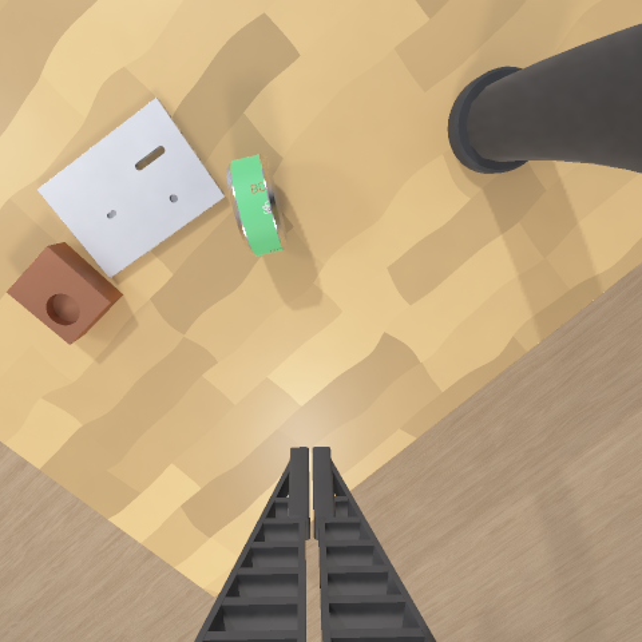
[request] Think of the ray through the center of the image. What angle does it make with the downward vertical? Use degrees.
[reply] Around 18°.
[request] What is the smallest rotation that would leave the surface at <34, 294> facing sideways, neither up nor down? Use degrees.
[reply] Around 90°.
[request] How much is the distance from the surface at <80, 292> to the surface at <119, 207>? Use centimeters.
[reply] Around 9.0 centimetres.
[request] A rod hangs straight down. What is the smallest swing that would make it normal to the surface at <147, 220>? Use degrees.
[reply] Around 0°.
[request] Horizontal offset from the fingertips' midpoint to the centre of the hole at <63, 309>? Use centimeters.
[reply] Around 23.5 centimetres.
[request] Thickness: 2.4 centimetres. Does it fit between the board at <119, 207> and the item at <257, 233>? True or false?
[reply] False.
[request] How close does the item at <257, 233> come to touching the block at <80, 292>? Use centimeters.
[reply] Around 14.9 centimetres.
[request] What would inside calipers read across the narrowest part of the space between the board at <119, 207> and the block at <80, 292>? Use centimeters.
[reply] Around 0.7 centimetres.
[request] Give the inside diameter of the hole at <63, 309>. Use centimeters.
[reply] Around 3.2 centimetres.
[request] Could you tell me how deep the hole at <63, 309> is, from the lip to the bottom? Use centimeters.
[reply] Around 1.3 centimetres.
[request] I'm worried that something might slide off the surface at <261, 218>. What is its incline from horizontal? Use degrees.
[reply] Around 12°.
